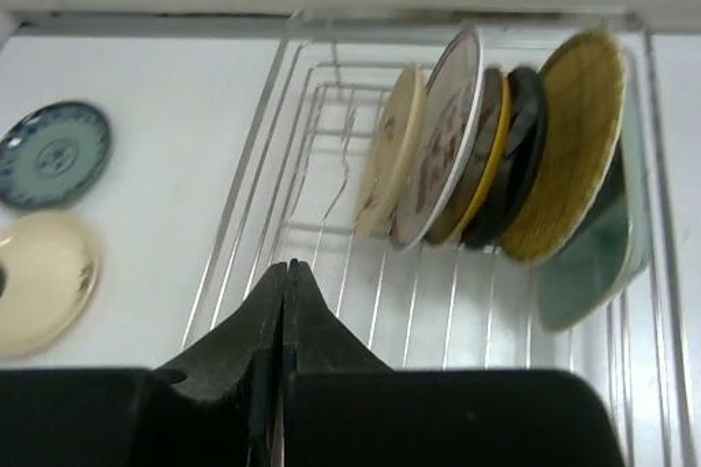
Q1. Based on the image, should the gripper go left or right to retreat from the woven tan plate seen at <575, 137>? Format: JSON
A1. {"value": "left"}

Q2. Name the horizontal side of the white plate seen at <450, 127>, as seen in the picture, where the gripper is. Format: JSON
A2. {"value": "left"}

Q3. With respect to the picture, does the pale green plate seen at <600, 260> head down or up to reach the white plate seen at <450, 127>? Format: JSON
A3. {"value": "up"}

Q4. Is the gap between the gripper fingertips and the small cream dotted plate seen at <391, 156> larger than 20 cm, measured in a straight line? Format: JSON
A4. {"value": true}

